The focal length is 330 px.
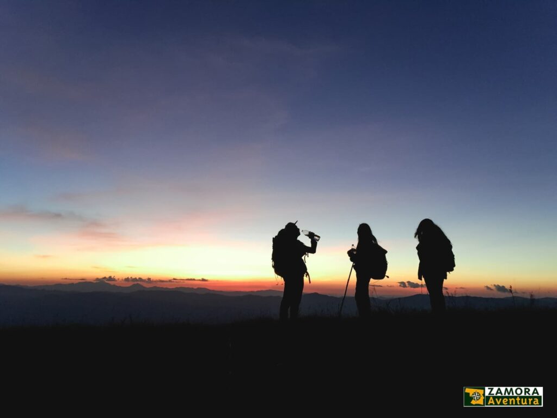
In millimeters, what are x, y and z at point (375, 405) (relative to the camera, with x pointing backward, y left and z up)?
(-3429, -1014, -2051)

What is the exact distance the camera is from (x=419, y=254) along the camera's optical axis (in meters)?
8.11

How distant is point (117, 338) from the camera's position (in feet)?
21.9

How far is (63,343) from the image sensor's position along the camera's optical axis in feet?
21.0

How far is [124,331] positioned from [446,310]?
7.83m

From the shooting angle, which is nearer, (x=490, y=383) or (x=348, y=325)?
(x=490, y=383)

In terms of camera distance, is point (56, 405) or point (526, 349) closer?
point (56, 405)

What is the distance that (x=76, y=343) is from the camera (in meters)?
6.25

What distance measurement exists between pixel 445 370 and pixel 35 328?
912cm

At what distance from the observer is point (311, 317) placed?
905 centimetres

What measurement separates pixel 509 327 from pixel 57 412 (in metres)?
7.04

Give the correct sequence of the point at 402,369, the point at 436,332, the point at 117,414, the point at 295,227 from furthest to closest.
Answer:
1. the point at 295,227
2. the point at 436,332
3. the point at 402,369
4. the point at 117,414

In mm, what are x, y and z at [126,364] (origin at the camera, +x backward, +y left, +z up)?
(-4952, 2279, -2349)

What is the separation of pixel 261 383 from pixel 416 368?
1.99m

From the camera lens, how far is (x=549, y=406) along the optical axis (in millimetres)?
3329

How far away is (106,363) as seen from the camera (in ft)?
16.5

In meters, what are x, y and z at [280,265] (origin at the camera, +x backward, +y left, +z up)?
(-8.45, -0.04, -1.47)

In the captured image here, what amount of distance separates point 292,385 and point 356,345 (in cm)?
173

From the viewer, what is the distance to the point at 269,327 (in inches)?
308

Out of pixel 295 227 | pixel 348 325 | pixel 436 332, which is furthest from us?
pixel 295 227

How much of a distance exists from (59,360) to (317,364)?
161 inches

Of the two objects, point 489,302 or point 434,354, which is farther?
point 489,302

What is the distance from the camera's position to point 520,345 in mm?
4874
